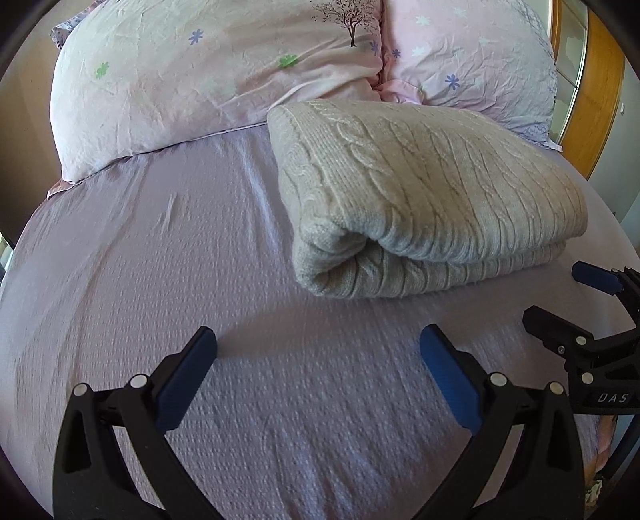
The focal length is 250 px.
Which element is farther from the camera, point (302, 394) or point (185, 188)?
point (185, 188)

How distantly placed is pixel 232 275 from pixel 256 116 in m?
0.213

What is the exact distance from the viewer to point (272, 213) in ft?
0.520

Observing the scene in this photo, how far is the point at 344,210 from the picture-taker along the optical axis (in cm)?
7.6

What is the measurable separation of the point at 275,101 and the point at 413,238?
0.822 feet

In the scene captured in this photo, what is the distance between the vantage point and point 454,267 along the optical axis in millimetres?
110

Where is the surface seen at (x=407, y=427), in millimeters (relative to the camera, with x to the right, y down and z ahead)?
(39, 73, 85)

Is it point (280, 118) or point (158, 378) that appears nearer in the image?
point (158, 378)

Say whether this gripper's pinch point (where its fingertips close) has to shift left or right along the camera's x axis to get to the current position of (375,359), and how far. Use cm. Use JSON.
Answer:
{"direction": "right", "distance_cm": 2.6}

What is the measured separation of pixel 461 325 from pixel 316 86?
0.278 metres

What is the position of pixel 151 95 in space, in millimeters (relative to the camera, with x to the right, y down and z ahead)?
(-190, -189, 180)

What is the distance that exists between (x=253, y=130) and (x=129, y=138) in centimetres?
16.4

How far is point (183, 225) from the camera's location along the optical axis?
15.4 centimetres

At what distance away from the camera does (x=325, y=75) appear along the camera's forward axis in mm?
227

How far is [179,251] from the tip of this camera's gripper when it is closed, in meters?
0.099

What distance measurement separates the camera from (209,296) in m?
0.122

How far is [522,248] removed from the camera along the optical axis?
0.103m

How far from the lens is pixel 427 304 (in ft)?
0.397

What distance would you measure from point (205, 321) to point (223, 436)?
0.192ft

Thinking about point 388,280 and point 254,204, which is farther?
point 254,204

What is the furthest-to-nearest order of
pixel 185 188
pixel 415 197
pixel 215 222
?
pixel 185 188 > pixel 215 222 > pixel 415 197

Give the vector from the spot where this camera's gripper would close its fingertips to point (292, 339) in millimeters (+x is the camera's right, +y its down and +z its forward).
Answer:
(-12, 2, -20)

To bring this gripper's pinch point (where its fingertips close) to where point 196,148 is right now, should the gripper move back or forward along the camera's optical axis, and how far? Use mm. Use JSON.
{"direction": "forward", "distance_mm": 96}

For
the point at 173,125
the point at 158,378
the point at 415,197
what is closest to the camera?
the point at 158,378

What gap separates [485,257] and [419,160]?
58 millimetres

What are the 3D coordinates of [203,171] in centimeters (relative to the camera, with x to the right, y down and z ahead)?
(-10.4, -8.1, 19.5)

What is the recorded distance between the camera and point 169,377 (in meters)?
0.067
